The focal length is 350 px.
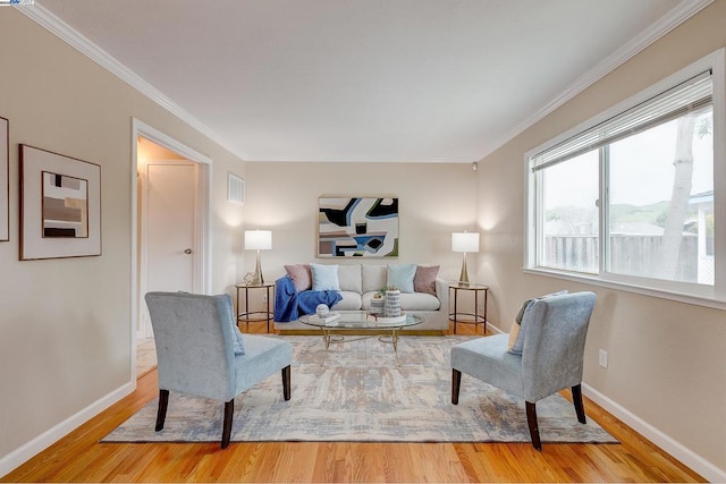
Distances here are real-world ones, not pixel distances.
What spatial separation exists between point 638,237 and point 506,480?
1.74 meters

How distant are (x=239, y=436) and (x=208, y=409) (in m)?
0.46

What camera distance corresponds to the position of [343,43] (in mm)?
2230

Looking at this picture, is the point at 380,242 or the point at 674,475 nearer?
the point at 674,475

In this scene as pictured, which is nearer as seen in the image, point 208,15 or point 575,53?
point 208,15

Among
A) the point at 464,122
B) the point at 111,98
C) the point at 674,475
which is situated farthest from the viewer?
the point at 464,122

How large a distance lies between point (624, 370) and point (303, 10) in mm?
2961

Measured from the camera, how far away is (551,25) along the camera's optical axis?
2033 mm

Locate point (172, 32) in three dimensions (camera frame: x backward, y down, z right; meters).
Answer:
(-2.12, -1.27, -1.15)

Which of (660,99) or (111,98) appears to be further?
(111,98)

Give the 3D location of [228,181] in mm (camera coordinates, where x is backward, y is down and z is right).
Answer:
(-4652, -798, -1784)

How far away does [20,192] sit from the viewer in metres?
1.84

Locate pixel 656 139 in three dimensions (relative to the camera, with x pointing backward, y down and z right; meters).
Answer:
(-2.18, -0.64, 1.82)

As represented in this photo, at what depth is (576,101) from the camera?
9.36 feet

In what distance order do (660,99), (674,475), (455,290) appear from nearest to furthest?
(674,475) < (660,99) < (455,290)

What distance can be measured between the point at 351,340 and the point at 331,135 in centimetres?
240

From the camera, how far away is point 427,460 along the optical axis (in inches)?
73.4

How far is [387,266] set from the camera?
4.94m

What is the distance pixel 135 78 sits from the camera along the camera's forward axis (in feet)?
8.82

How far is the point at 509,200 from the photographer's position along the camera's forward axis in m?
4.14

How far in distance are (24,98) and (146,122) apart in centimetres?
107

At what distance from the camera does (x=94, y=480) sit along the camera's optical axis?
5.61 ft

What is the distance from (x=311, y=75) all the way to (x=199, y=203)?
2.26 m
